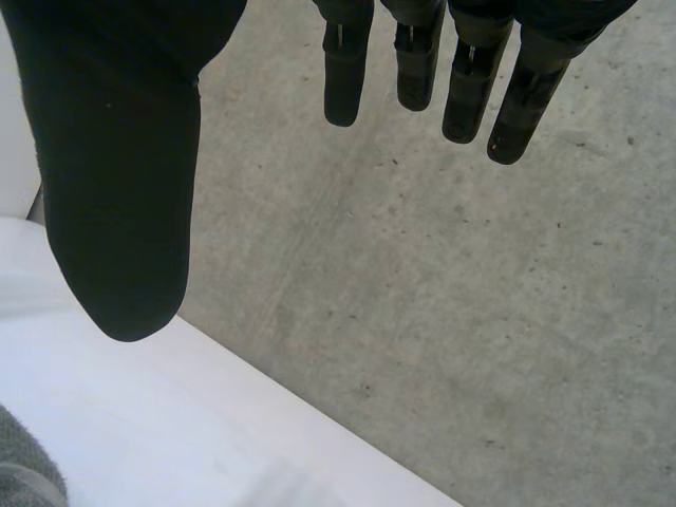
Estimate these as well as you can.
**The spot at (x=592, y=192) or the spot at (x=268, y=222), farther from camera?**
spot at (x=268, y=222)

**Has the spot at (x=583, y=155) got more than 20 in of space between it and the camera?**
Yes

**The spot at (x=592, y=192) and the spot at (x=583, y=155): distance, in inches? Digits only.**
2.2

